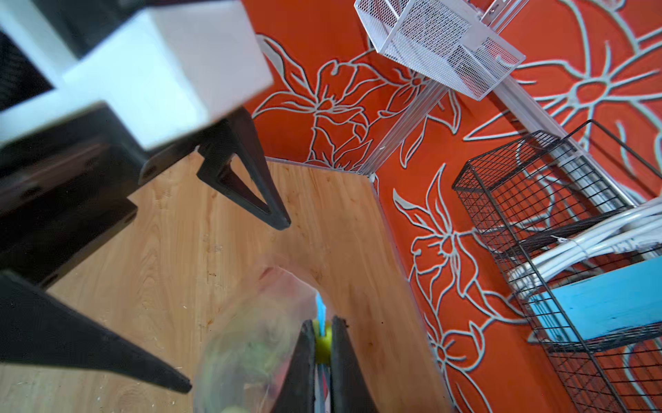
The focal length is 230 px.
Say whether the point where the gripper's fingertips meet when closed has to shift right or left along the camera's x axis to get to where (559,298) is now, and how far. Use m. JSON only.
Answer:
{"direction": "right", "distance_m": 0.278}

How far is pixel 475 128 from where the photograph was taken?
50.7 centimetres

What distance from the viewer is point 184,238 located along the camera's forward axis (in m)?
0.42

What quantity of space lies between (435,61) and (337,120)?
28.7cm

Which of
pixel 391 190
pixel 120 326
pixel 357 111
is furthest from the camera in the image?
pixel 391 190

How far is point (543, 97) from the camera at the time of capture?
0.41 metres

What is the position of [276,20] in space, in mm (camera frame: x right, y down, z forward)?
(-83, -298, 412)

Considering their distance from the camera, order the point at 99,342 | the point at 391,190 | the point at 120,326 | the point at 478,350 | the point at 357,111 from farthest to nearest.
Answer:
the point at 391,190 > the point at 357,111 > the point at 478,350 > the point at 120,326 > the point at 99,342

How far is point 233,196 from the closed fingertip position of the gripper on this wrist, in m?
0.12

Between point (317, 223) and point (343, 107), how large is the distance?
0.933 ft

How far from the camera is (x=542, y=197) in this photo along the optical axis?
394 mm

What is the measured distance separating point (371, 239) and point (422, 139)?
0.952ft

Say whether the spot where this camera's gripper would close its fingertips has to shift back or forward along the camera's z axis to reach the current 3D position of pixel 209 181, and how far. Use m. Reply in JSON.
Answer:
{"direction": "forward", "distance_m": 0.082}

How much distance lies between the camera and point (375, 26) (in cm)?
36.8

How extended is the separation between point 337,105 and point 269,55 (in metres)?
0.20

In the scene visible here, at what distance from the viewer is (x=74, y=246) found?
11.2cm

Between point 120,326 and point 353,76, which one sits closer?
point 120,326

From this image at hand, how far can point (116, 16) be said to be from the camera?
0.142 ft

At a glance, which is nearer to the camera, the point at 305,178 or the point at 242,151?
the point at 242,151

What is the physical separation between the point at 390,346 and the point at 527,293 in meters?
0.29

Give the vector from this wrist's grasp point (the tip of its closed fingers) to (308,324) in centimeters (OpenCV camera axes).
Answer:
(-0.5, -0.6, -0.6)

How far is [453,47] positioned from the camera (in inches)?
14.68

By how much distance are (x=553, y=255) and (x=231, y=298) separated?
46.6 centimetres

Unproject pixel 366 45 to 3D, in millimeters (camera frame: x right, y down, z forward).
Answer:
(90, -299, 482)

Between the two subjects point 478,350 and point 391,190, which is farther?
point 391,190

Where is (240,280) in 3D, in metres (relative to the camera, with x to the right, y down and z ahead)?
(-0.150, 0.139, 0.423)

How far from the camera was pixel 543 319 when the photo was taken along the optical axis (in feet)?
0.88
